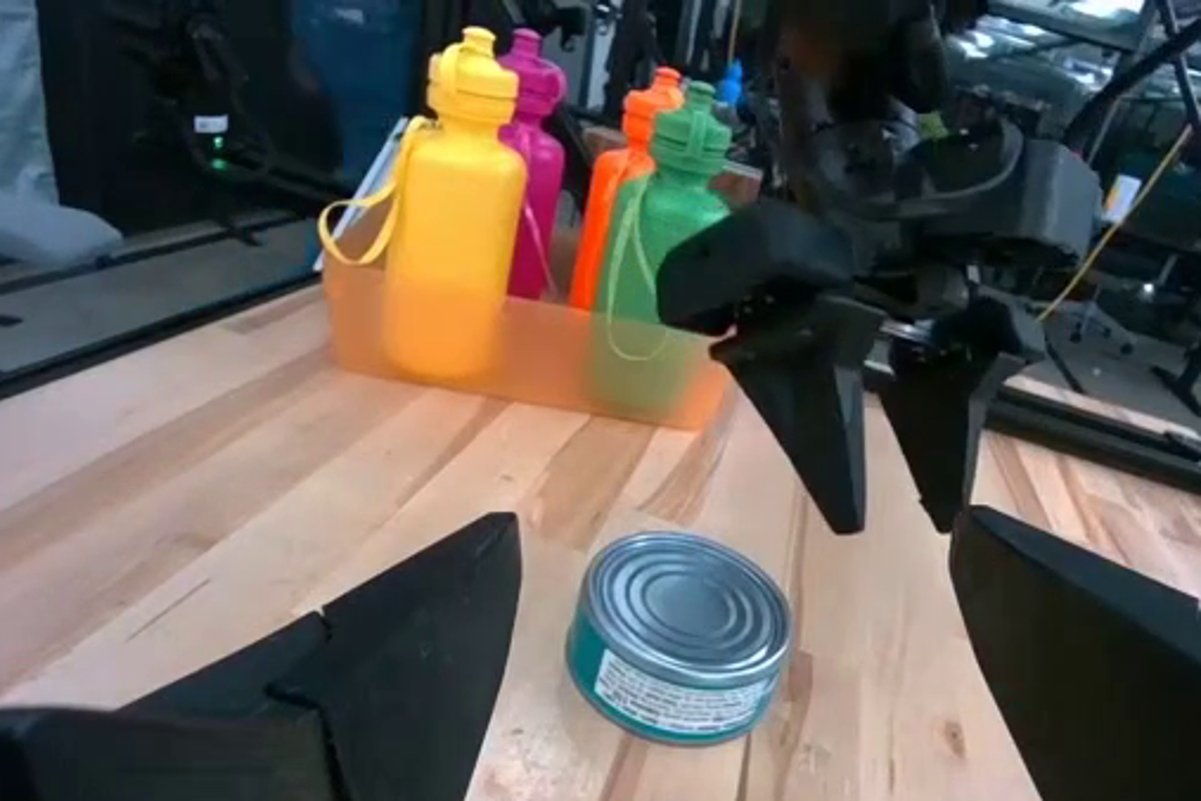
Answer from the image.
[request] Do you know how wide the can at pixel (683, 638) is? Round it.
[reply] 0.08 metres, roughly.
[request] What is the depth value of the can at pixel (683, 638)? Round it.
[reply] Around 0.28 metres.
